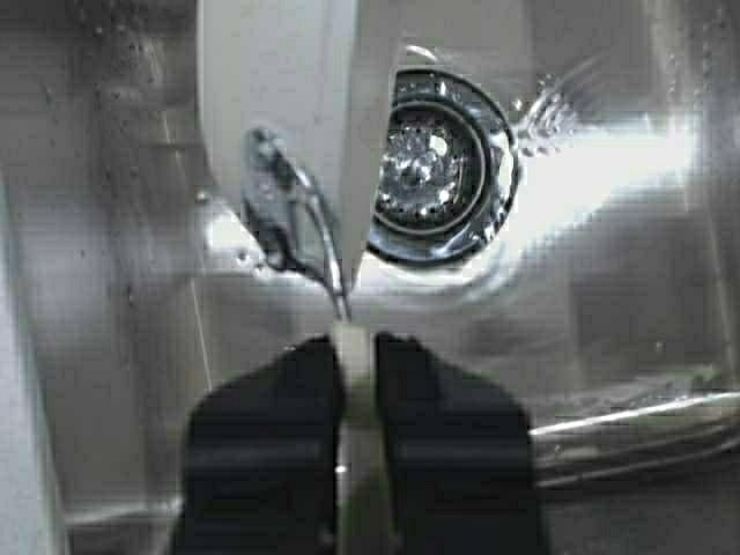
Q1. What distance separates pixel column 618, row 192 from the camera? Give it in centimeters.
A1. approx. 45.3 centimeters

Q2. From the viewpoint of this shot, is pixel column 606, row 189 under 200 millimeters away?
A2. no

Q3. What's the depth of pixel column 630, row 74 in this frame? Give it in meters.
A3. approx. 0.449 meters

